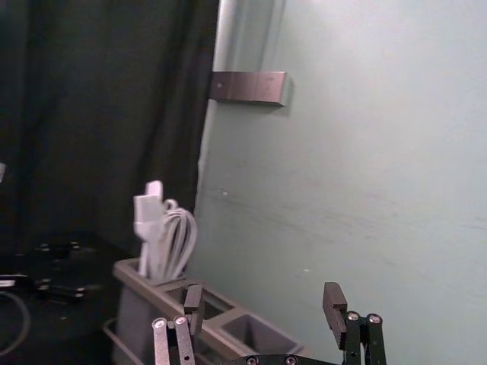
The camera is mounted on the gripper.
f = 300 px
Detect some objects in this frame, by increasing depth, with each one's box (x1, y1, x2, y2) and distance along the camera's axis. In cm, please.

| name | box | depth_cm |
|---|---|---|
| gray plastic organizer | [104, 259, 307, 365] | 27.8 |
| white cable | [134, 182, 197, 285] | 35.2 |
| black curtain | [5, 0, 218, 252] | 82.8 |

